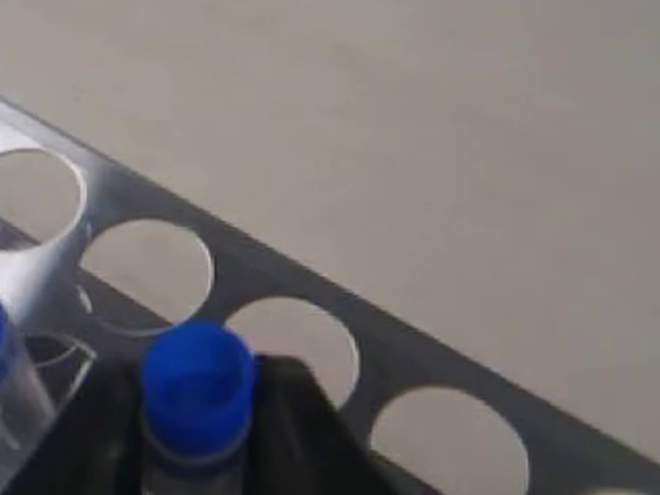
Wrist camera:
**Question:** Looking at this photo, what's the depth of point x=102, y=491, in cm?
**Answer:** 8.6 centimetres

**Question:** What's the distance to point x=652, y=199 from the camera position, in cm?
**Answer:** 30.1 centimetres

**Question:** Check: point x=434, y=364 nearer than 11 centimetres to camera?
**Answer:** No

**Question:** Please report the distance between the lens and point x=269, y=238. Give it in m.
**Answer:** 0.276 metres

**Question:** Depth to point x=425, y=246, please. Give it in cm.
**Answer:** 28.1 centimetres

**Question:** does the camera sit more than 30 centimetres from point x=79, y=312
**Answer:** No

